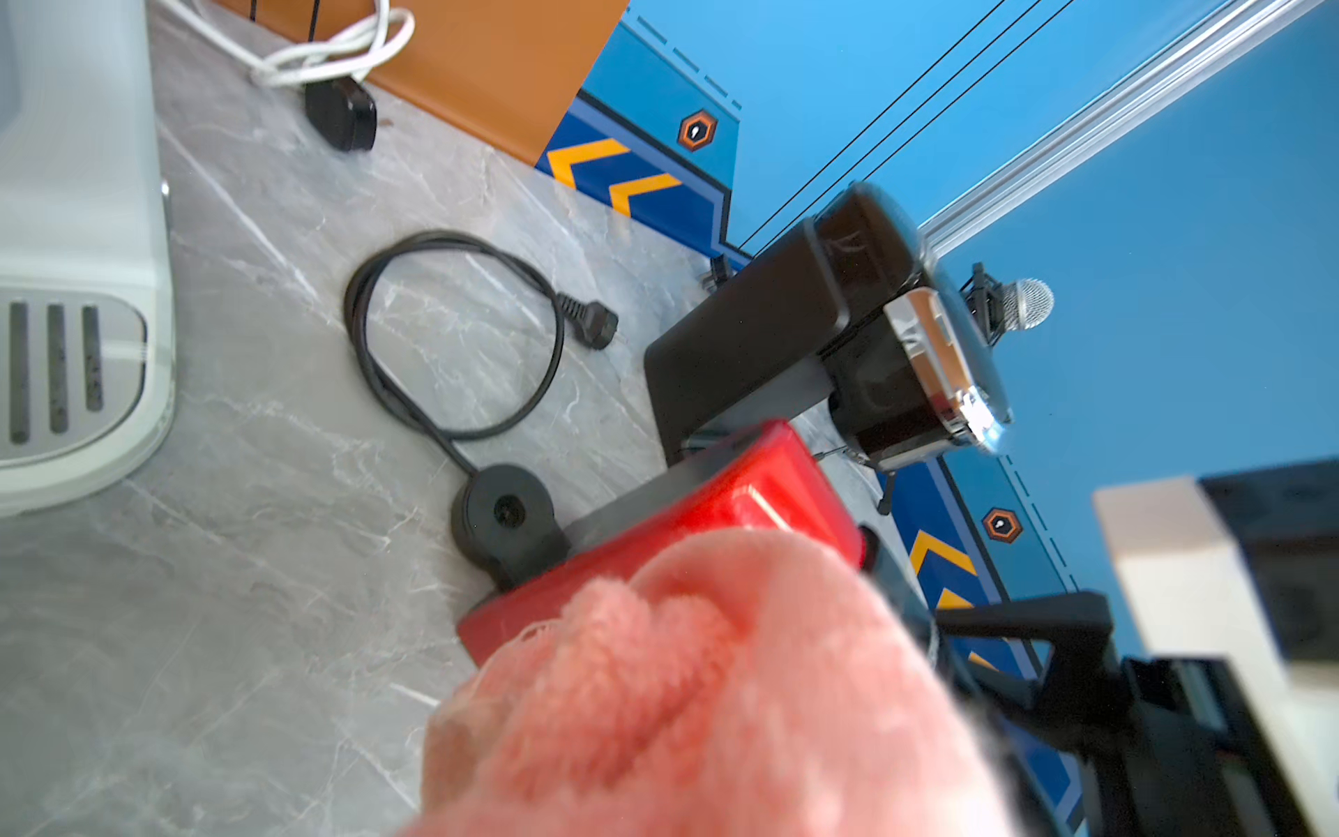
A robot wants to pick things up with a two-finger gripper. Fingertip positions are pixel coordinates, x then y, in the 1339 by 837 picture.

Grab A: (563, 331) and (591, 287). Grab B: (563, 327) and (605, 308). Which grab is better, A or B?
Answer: B

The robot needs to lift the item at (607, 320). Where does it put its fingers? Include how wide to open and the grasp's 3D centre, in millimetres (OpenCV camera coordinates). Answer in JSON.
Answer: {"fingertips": [[588, 357], [594, 296]], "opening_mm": 73, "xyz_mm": [-58, -73, 428]}

